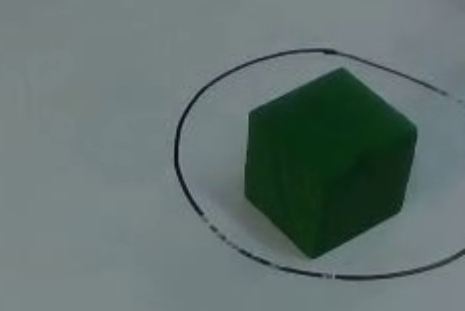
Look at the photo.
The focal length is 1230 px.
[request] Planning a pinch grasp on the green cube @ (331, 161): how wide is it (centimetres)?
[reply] 7.6 cm
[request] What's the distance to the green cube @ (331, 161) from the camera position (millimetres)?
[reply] 490 mm
